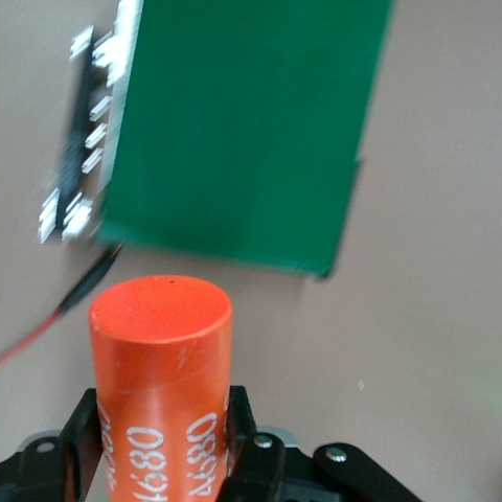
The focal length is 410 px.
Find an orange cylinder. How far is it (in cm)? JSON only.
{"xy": [159, 326], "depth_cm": 11.6}
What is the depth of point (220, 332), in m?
0.119
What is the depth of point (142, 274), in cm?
30.7
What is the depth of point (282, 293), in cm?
33.4
